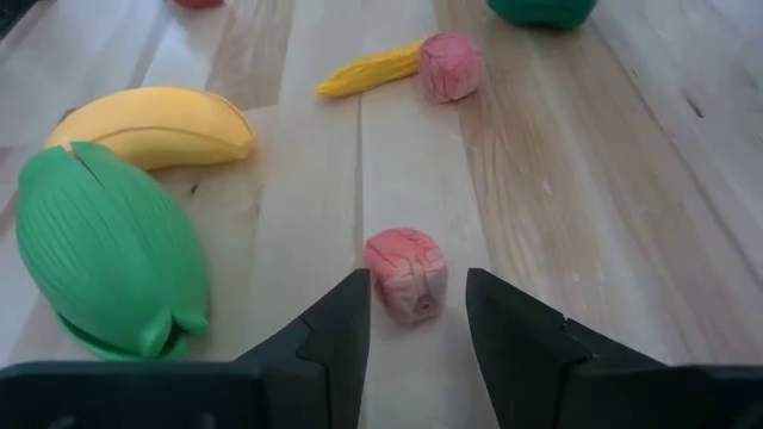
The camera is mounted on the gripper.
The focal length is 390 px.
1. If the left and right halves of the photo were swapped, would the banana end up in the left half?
no
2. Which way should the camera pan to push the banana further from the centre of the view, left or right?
right
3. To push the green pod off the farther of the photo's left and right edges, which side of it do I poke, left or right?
left
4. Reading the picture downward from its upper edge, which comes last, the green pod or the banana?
the green pod
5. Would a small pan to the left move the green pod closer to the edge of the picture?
no
